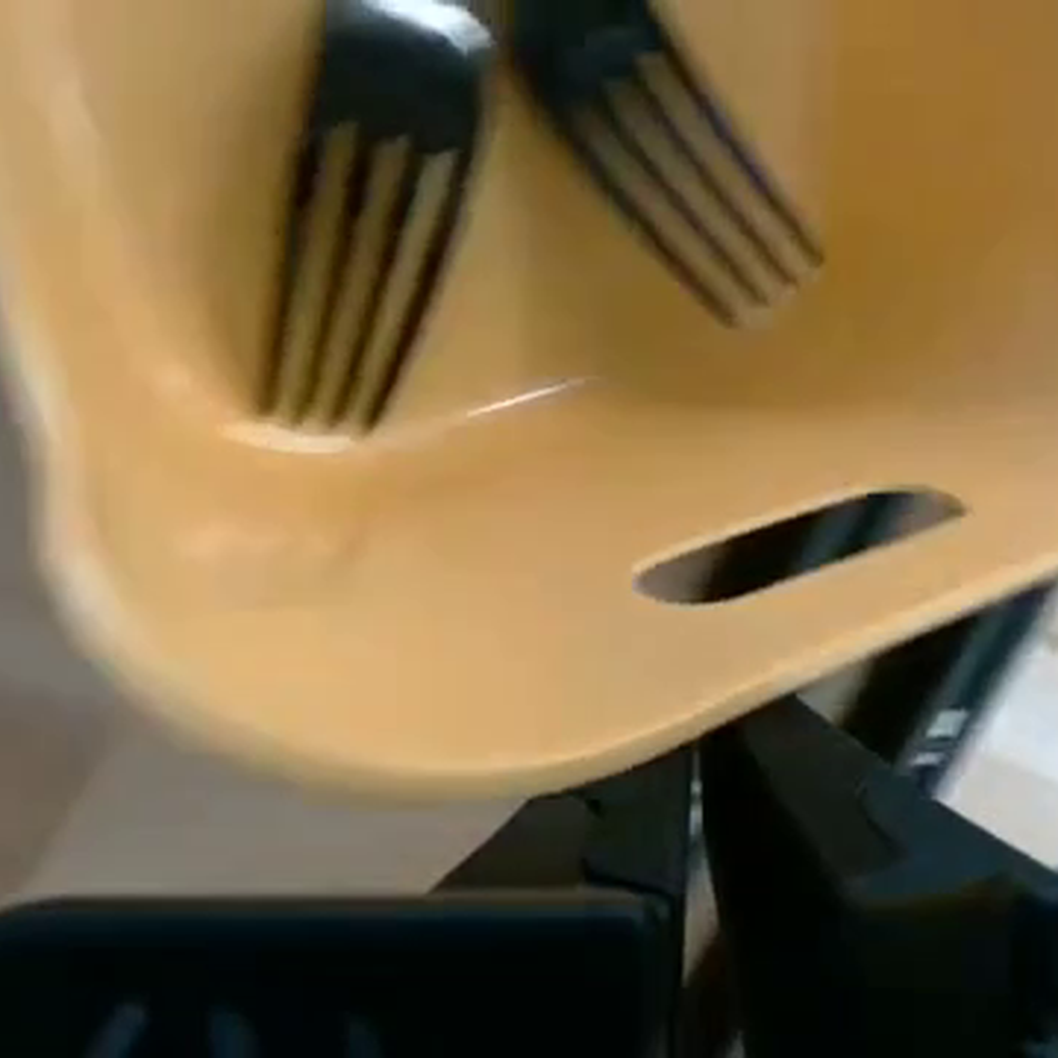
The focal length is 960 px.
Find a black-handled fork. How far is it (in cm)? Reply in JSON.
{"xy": [627, 104], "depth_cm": 14.4}
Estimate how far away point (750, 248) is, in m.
0.160
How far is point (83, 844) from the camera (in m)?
0.148
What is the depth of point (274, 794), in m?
0.160
